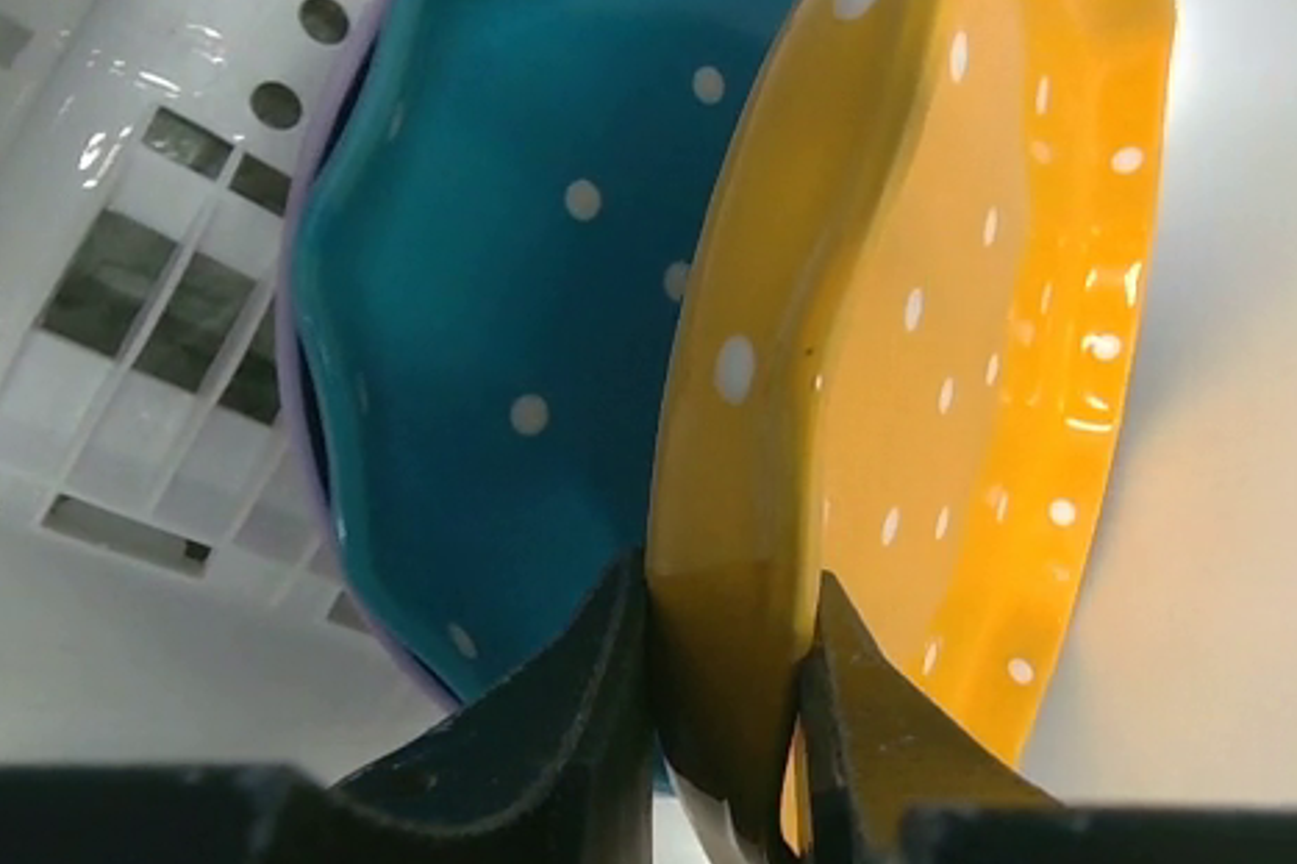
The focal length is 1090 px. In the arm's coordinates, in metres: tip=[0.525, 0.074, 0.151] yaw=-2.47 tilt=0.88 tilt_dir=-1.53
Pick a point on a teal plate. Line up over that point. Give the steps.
Teal plate: at (498, 231)
Spot straight below the gripper: (539, 485)
Offset right in the picture: about -0.006 m
Offset up in the picture: about 0.047 m
Picture right, in the arm's axes = (cos(yaw), sin(yaw)) = (cos(-2.47), sin(-2.47)) = (-0.783, -0.622)
Picture up, in the arm's axes = (-sin(yaw), cos(yaw)) = (0.622, -0.783)
Move = offset right * picture right + offset up * picture up = -0.006 * (-0.783, -0.622) + 0.047 * (0.622, -0.783) = (0.034, -0.033) m
Target = tip + move = (0.525, 0.074) + (0.034, -0.033) = (0.559, 0.041) m
Length of the move = sqrt(0.034^2 + (-0.033)^2) = 0.047 m
Lined up already (within 0.02 m)? 0.047 >= 0.02, so no
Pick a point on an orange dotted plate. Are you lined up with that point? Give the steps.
Orange dotted plate: at (906, 340)
Spot straight below the gripper: (539, 485)
Offset right in the picture: about 0.050 m
Offset up in the picture: about 0.029 m
Picture right, in the arm's axes = (cos(yaw), sin(yaw)) = (cos(-2.47), sin(-2.47)) = (-0.783, -0.622)
Picture up, in the arm's axes = (-sin(yaw), cos(yaw)) = (0.622, -0.783)
Move = offset right * picture right + offset up * picture up = 0.050 * (-0.783, -0.622) + 0.029 * (0.622, -0.783) = (-0.021, -0.054) m
Target = tip + move = (0.525, 0.074) + (-0.021, -0.054) = (0.504, 0.020) m
Length of the move = sqrt((-0.021)^2 + (-0.054)^2) = 0.058 m
Lined up (within 0.02 m)? 0.058 >= 0.02, so no
